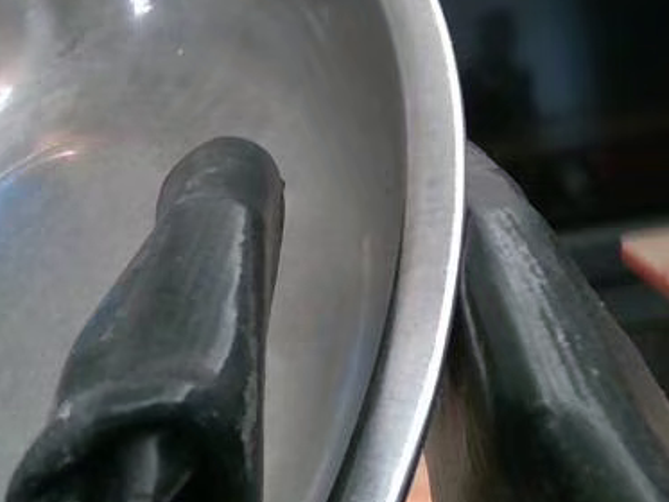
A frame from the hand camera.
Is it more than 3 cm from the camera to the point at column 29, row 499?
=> Yes.
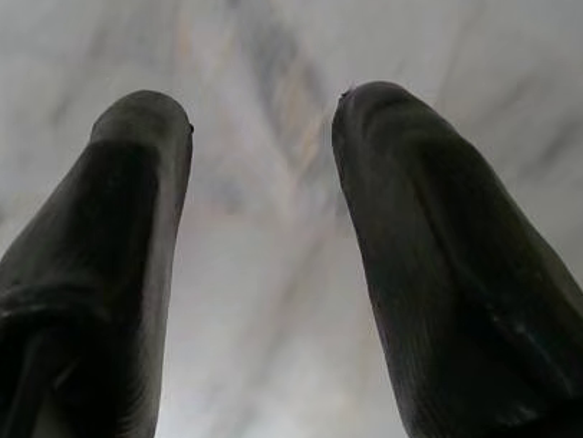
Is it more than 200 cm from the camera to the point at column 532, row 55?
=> No.
